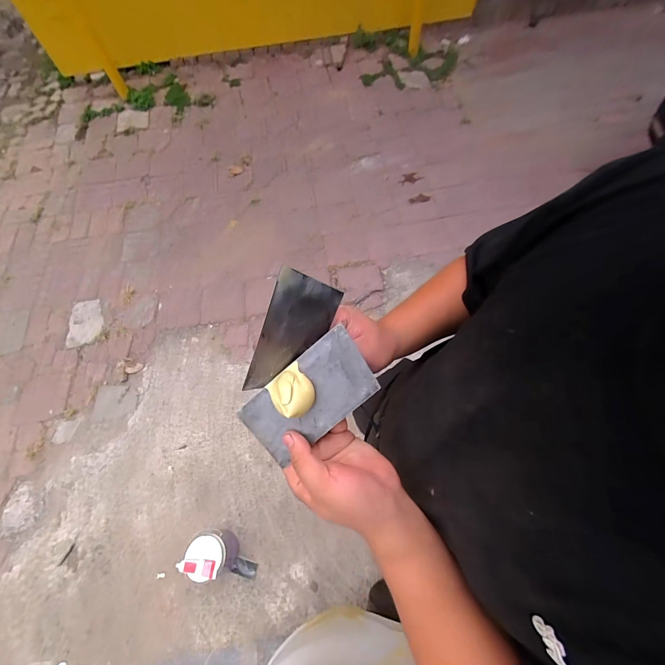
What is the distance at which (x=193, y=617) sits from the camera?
1219 mm

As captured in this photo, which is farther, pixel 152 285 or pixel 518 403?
pixel 152 285

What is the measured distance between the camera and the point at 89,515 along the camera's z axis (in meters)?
1.354

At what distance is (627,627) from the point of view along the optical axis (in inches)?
6.37

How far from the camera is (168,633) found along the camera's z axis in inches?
47.17

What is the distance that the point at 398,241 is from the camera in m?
1.915

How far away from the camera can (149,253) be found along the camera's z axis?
1899 mm

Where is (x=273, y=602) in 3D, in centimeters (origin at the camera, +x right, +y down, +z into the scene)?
(-22.5, 103.2, 122.5)

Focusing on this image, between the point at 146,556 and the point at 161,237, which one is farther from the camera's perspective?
the point at 161,237

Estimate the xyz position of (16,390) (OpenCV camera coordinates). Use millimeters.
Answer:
(-1562, 286, 1586)

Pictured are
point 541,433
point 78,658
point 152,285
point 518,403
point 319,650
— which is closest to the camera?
point 541,433

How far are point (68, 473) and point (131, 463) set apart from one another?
28.6 cm

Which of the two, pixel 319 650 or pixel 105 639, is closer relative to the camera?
pixel 319 650

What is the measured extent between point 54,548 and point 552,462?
1871 millimetres

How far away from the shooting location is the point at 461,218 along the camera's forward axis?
2001mm

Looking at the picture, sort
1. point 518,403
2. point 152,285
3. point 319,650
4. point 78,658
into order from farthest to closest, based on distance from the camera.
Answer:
point 152,285, point 78,658, point 319,650, point 518,403

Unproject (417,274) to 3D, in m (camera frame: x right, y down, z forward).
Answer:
(0.480, -0.327, 1.816)

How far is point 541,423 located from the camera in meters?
0.220

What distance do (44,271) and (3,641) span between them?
1.740 metres

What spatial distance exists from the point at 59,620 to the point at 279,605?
2.740 ft

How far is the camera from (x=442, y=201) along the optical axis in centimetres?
204.8

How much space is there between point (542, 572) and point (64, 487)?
6.102 ft

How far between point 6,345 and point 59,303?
0.319 m
